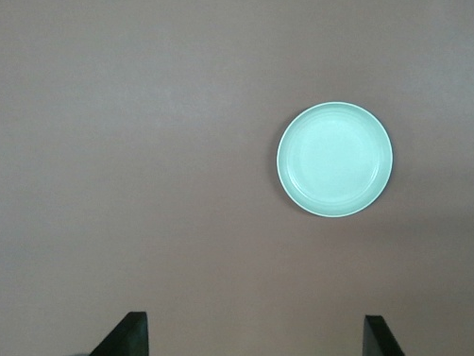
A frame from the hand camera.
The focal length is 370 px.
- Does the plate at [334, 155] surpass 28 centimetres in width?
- no
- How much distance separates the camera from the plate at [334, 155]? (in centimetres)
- 65.3 centimetres
